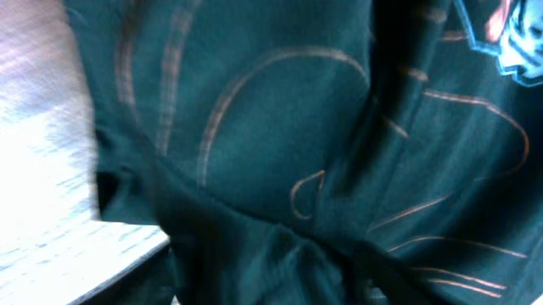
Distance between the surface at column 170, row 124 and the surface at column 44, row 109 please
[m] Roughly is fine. 0.04 m
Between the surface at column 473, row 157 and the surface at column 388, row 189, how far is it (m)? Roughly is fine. 0.07 m
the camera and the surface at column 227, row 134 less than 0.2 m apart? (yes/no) yes
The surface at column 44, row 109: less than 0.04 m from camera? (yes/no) no
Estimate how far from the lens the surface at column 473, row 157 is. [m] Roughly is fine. 0.17 m
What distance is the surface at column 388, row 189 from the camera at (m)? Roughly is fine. 0.15 m
